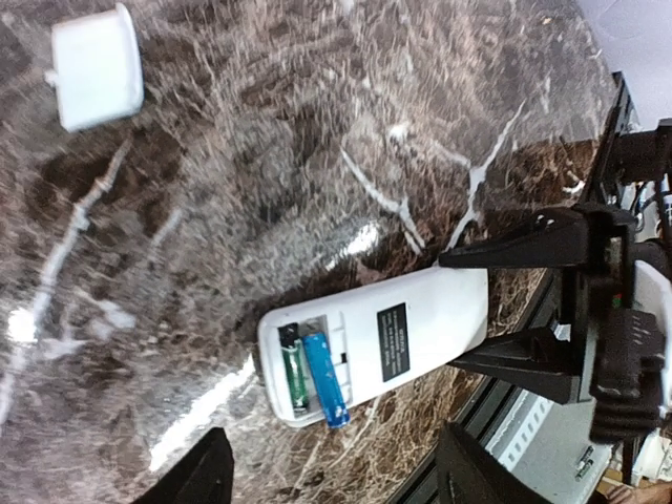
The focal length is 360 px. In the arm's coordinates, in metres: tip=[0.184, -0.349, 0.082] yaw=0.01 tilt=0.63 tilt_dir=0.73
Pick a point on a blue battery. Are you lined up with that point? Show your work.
Blue battery: pixel (316, 345)
Going straight down, the gripper lands at: (269, 382)
Gap right in the image ≈ 0.019 m
Gap up in the image ≈ 0.015 m
Image right, in the arm's axes = (cos(yaw), sin(yaw)) = (cos(0.01), sin(0.01)) = (1.000, 0.010)
Image up, in the arm's axes = (-sin(yaw), cos(yaw)) = (-0.010, 1.000)
Move = gap right * image right + gap up * image up = 0.019 * (1.000, 0.010) + 0.015 * (-0.010, 1.000) = (0.019, 0.015) m
Target = tip + move = (0.184, -0.349) + (0.019, 0.015) = (0.203, -0.334) m
Distance to move = sqrt(0.019^2 + 0.015^2) = 0.024 m
Lined up (within 0.02 m)? 0.024 >= 0.02, so no
